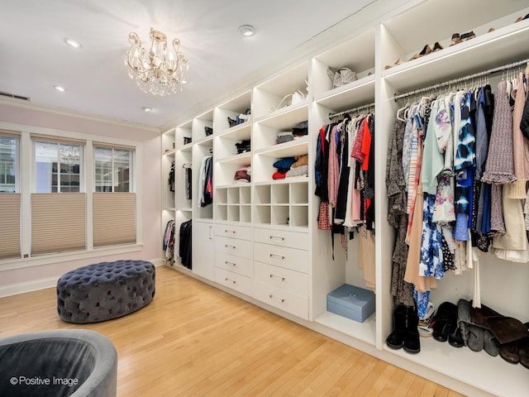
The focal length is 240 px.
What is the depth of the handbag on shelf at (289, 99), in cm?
234.2
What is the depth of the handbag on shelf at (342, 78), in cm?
212.3
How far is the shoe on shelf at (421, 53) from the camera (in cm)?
167.2
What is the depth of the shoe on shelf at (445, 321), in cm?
182.1
